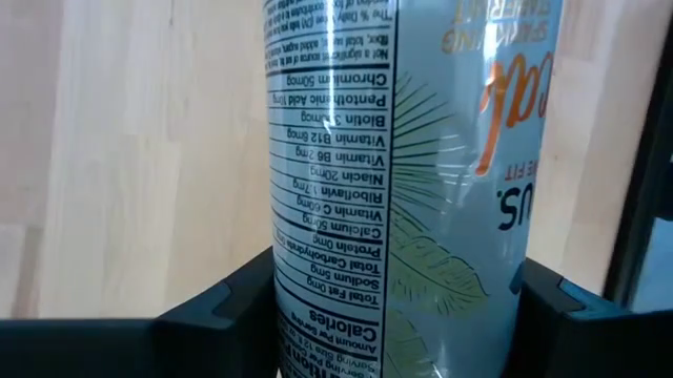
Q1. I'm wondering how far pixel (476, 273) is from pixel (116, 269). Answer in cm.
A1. approx. 29.0 cm

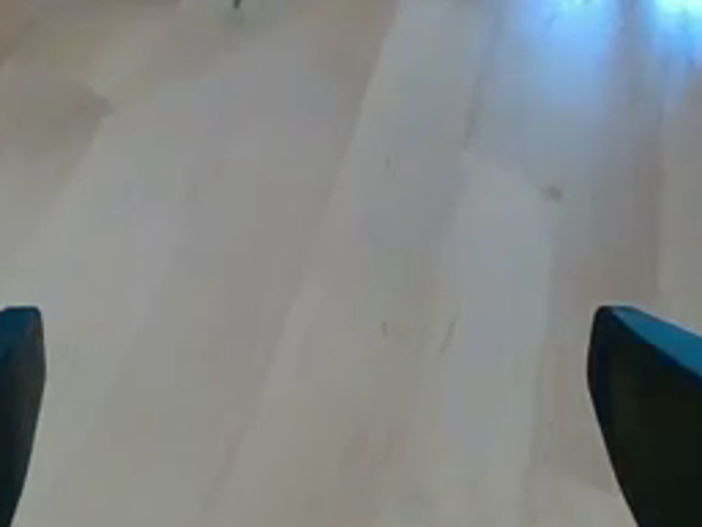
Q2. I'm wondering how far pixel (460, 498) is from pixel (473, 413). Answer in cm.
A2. approx. 3.2 cm

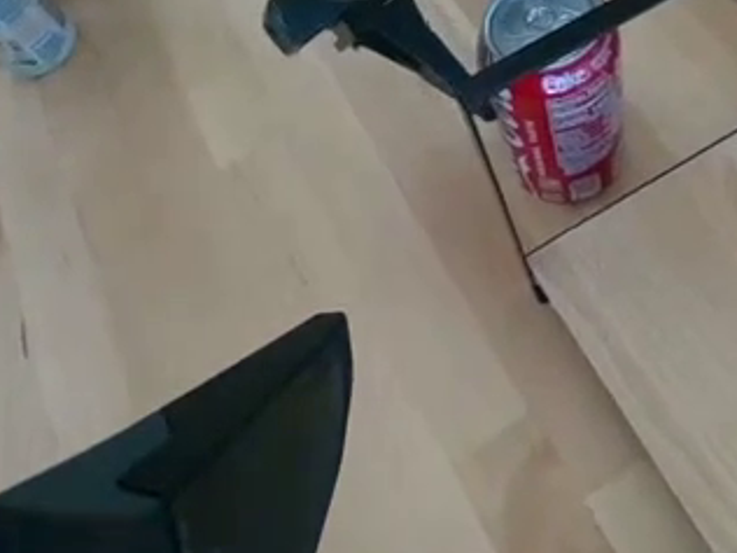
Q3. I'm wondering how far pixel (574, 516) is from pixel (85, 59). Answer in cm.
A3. approx. 46.5 cm

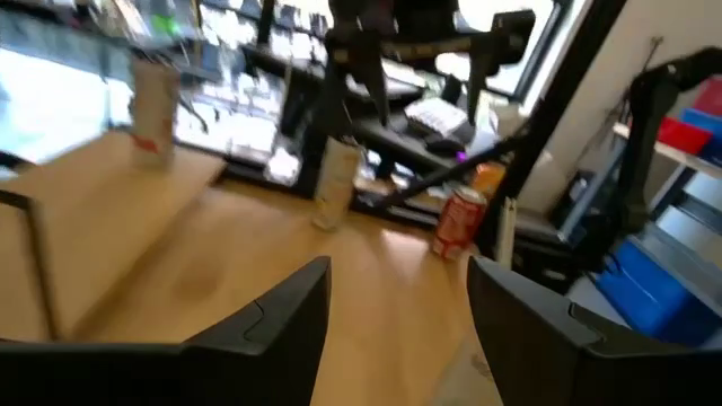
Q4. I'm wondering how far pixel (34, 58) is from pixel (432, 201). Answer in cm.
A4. approx. 349.9 cm

